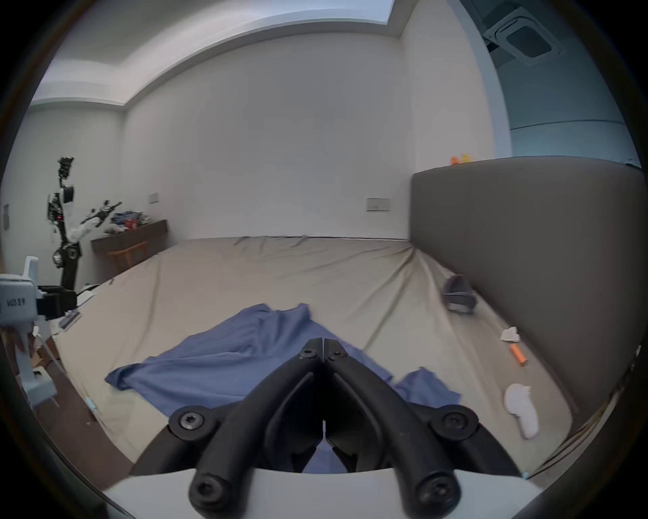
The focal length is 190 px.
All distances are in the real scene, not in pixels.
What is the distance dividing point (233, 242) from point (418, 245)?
4.369 ft

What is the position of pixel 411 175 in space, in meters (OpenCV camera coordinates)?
(0.642, -0.617, 1.221)

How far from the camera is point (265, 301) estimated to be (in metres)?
0.61

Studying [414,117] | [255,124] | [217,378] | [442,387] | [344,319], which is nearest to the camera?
[442,387]

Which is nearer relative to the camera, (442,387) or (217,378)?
(442,387)

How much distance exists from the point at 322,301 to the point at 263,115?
4.716ft

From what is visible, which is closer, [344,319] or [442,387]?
[442,387]

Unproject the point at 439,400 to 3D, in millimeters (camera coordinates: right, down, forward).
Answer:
(205, 249, 239)

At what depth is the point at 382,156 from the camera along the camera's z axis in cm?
120.7

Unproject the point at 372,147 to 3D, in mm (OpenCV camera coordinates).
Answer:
(345, -806, 1191)

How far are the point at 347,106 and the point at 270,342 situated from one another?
59.08 inches

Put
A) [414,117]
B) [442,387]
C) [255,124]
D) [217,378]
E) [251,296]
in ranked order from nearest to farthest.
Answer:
1. [442,387]
2. [217,378]
3. [251,296]
4. [414,117]
5. [255,124]

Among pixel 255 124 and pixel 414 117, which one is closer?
pixel 414 117

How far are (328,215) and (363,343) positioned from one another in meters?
1.10

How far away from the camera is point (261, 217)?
4.700 ft

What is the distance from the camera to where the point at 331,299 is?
62.0 centimetres

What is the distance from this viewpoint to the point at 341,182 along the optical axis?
130.3cm

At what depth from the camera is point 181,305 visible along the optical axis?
1.824 feet

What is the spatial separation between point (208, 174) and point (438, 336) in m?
1.82

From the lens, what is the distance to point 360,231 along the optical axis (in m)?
1.41

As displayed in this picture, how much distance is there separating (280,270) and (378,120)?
1.23m

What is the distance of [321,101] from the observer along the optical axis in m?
1.09

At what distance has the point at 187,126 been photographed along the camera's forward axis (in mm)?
1165
